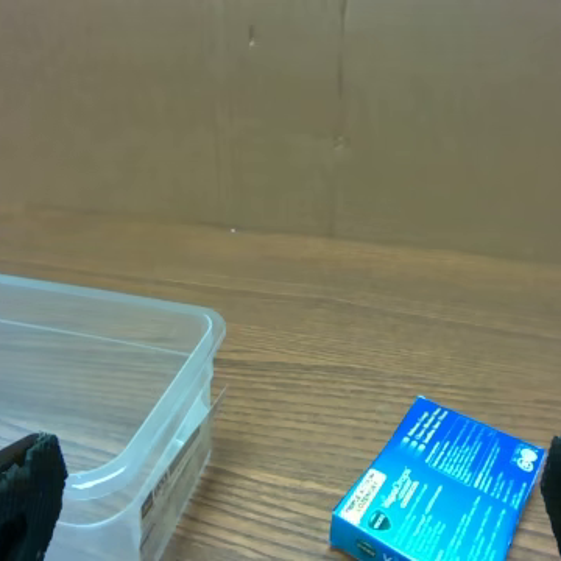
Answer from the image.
[request] Find the distance between the blue box seen at x=441, y=480 and the camera.
Options: 28 cm | 11 cm | 18 cm
[reply] 28 cm
[request] Across and up/down, how far is the blue box seen at x=441, y=480 from where the TCP is pointing?
Options: left by 8 cm; down by 14 cm | right by 8 cm; up by 14 cm | left by 8 cm; up by 14 cm | right by 8 cm; down by 14 cm
[reply] right by 8 cm; down by 14 cm
